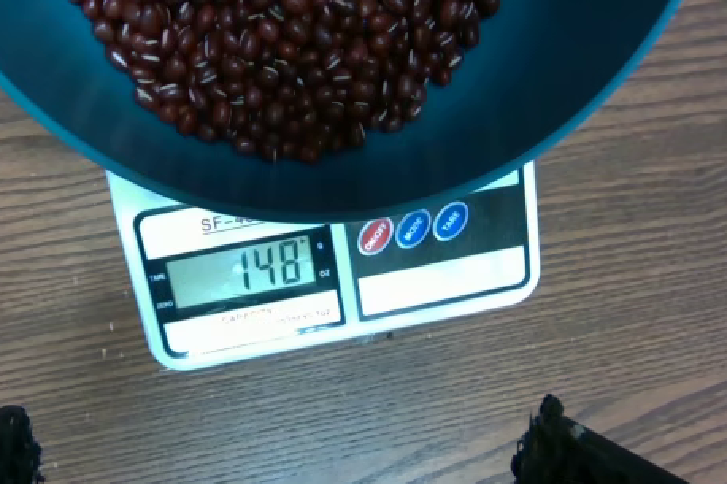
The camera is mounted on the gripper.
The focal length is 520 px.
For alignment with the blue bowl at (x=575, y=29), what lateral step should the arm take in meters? Right: 0.070 m
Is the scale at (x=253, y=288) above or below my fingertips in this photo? Above
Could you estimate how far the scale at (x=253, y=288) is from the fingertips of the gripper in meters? ~0.098 m
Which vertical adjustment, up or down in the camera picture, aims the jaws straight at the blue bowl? Up
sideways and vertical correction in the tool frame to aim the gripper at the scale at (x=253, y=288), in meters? Left: 0.013 m and down: 0.022 m
